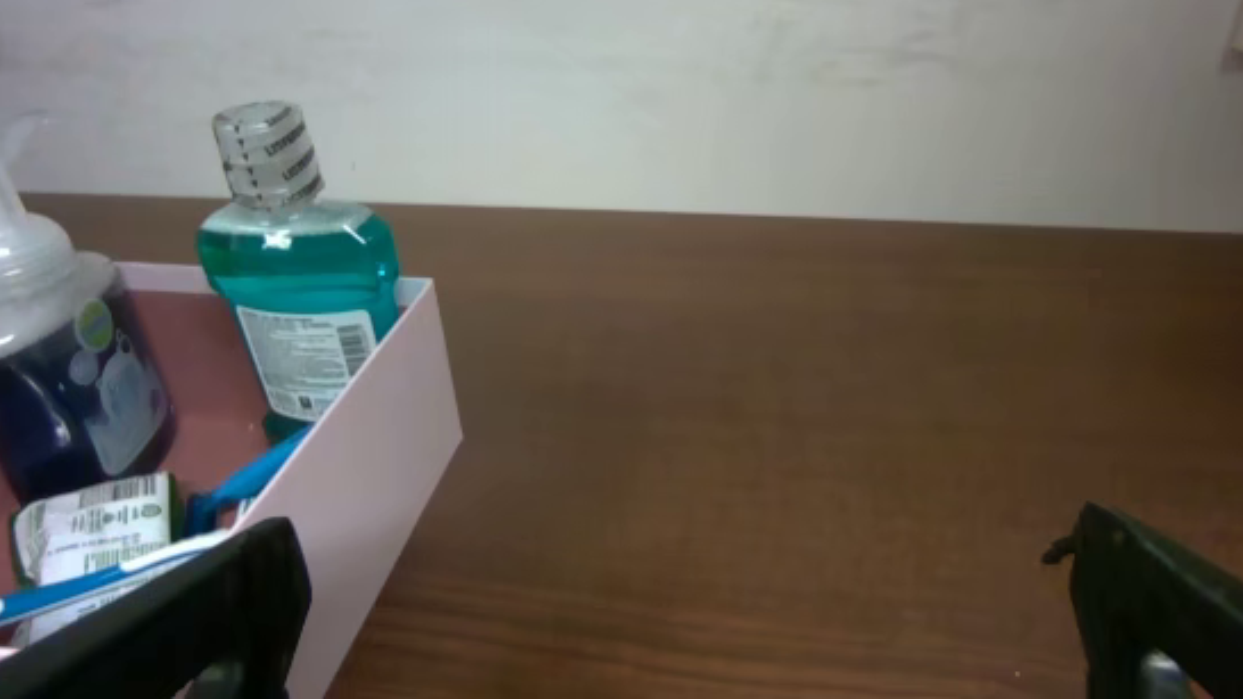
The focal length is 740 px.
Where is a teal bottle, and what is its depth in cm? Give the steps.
Position in the image: (294, 251)
Endpoints: (216, 289), (386, 224)
Apparent span = √((386 − 216)² + (289 − 224)²) = 182 px
Physical span ≈ 7.3 cm
Distance from the camera = focal length × physical span / apparent span = 740 × 7.3 / 182 = 29.7 cm
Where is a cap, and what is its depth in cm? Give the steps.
Position in the image: (265, 144)
Endpoints: (252, 103), (282, 206)
Apparent span = √((282 − 252)² + (206 − 103)²) = 107 px
Physical span ≈ 3.9 cm
Distance from the camera = focal length × physical span / apparent span = 740 × 3.9 / 107 = 27.0 cm
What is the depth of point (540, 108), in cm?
60.3
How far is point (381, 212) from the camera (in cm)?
64.0
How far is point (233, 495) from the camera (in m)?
0.303
